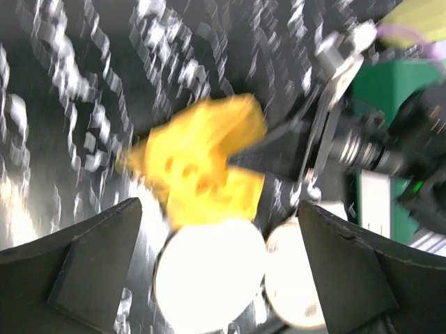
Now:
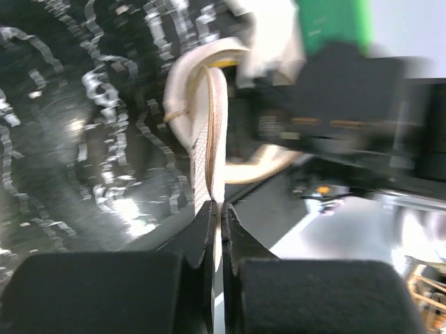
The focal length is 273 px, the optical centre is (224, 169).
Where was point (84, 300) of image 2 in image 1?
on the gripper
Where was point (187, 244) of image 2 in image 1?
on the gripper
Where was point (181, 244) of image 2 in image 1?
on the gripper
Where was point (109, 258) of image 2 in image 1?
on the gripper
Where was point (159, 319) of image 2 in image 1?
on the gripper
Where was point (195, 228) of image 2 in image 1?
on the gripper
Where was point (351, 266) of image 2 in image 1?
on the gripper
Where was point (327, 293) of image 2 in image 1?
on the gripper
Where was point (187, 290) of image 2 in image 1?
on the gripper
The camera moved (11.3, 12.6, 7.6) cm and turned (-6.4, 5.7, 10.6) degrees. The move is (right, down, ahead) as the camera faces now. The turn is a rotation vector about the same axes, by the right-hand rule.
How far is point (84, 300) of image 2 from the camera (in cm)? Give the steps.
Same point in image 1: it moves with the camera, so can't triangulate
Estimated depth ≈ 3.0 cm
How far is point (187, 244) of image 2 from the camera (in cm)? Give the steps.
Same point in image 1: it moves with the camera, so can't triangulate
Estimated depth ≈ 8.4 cm
